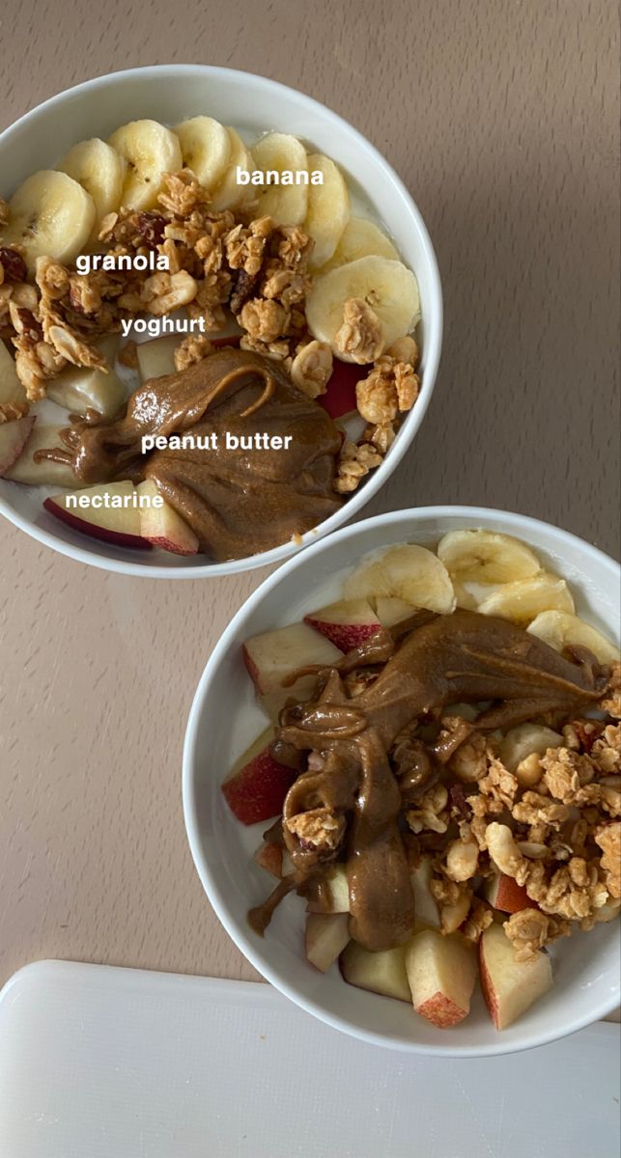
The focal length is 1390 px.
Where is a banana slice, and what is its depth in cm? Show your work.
Position in the image: (325, 209)
Opposite edges: (320, 267), (328, 156)
Apparent span = sqrt((328 - 320)**2 + (267 - 156)**2) = 111 px
True span ~ 3.2 cm
Depth = focal length * true span / apparent span = 1390 * 3.2 / 111 = 40.1 cm
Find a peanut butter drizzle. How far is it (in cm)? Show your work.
Position in the image: (220, 474)
Opposite edges: (68, 427), (334, 474)
Apparent span = sqrt((334 - 68)**2 + (474 - 427)**2) = 270 px
True span ~ 7.6 cm
Depth = focal length * true span / apparent span = 1390 * 7.6 / 270 = 39.1 cm
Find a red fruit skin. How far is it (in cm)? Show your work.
Position in the image: (97, 529)
Opposite edges: (42, 505), (150, 550)
Apparent span = sqrt((150 - 42)**2 + (550 - 505)**2) = 117 px
True span ~ 3.3 cm
Depth = focal length * true span / apparent span = 1390 * 3.3 / 117 = 39.2 cm
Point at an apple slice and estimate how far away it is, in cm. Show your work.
Position in the image: (510, 978)
Opposite edges: (493, 924), (521, 1015)
Apparent span = sqrt((521 - 493)**2 + (1015 - 924)**2) = 95 px
True span ~ 2.6 cm
Depth = focal length * true span / apparent span = 1390 * 2.6 / 95 = 38.0 cm
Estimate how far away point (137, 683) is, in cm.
41.9
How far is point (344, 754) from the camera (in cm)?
37.6
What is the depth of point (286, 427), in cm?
38.9
